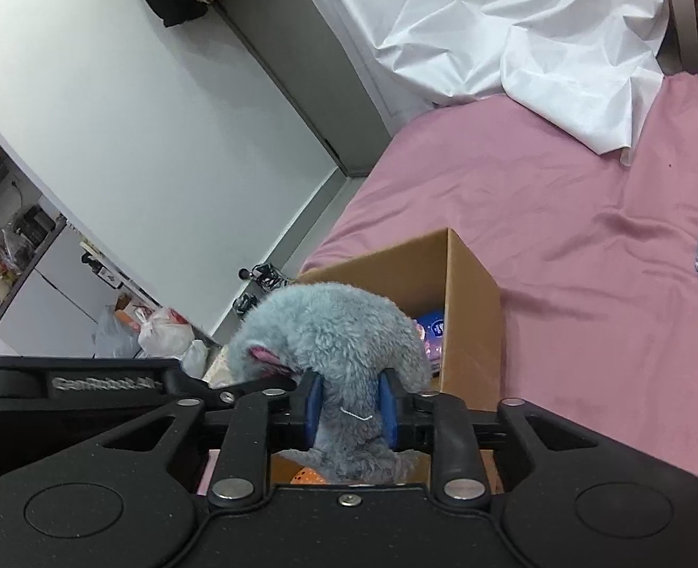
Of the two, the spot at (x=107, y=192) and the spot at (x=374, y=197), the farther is the spot at (x=107, y=192).
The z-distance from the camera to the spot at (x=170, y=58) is 1148 millimeters.
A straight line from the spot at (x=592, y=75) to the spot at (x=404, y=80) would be 308 millimeters long.
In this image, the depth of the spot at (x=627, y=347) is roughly 214 millimeters.
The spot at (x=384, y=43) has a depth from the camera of 579 millimeters.
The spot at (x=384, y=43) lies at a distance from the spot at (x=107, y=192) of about 1001 millimeters.
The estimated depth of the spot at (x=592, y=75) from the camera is 417 millimeters.
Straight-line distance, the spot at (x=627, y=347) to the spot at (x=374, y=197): 390 millimeters.
